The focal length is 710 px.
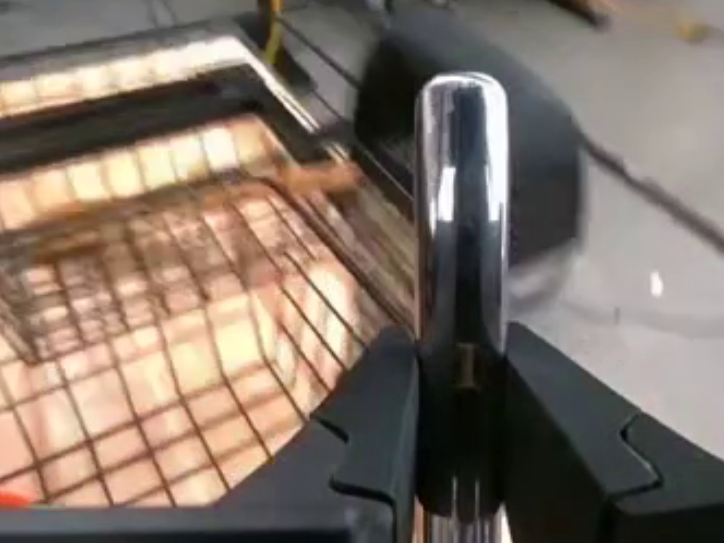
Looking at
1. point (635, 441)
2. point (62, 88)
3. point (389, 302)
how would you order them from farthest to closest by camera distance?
point (62, 88), point (389, 302), point (635, 441)

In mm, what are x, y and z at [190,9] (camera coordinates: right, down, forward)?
(-720, -1107, 2943)

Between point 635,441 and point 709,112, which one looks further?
point 709,112

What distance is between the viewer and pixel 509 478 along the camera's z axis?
0.090 metres

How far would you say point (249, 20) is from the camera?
9.305 ft

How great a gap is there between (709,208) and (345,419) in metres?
2.159

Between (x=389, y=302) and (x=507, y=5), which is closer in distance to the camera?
(x=389, y=302)

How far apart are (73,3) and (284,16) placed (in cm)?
90.3

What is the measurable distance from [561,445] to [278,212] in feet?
1.675

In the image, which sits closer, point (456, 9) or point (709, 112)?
point (709, 112)

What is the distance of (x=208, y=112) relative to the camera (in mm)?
684

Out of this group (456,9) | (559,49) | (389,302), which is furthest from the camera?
(456,9)

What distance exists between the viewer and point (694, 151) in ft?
7.212

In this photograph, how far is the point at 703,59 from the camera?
106.85 inches

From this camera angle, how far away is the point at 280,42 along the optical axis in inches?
106.64

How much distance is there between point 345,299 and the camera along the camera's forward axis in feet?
1.631

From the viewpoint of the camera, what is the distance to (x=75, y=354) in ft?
1.526

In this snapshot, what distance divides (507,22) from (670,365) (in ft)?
6.384

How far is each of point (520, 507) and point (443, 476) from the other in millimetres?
10

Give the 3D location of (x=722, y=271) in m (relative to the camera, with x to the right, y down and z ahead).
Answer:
(0.919, 0.000, 1.750)

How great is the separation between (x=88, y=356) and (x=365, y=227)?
0.741 ft

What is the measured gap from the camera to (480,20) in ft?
9.754

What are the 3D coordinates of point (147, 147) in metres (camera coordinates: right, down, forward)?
(-0.196, -0.115, 0.650)
